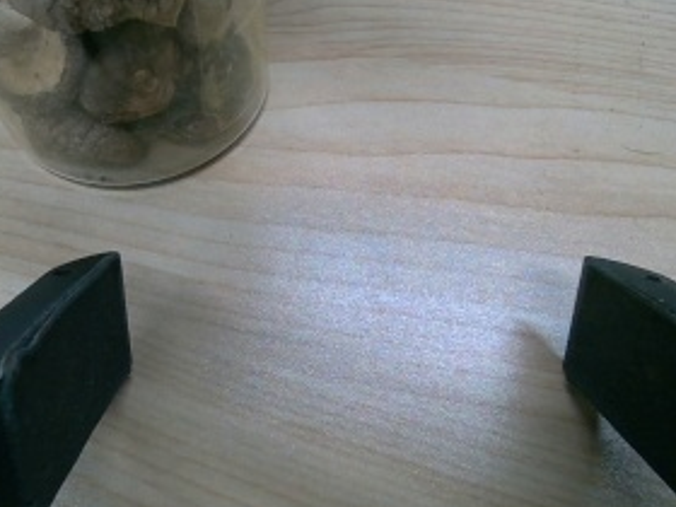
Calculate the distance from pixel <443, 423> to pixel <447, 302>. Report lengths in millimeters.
About 24 mm
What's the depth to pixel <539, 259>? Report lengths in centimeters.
About 11.5 cm
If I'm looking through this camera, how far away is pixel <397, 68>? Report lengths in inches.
About 5.5 in
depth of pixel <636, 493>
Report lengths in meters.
About 0.095 m
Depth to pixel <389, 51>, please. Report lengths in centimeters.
About 14.2 cm
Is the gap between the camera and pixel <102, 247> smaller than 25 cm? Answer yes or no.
Yes
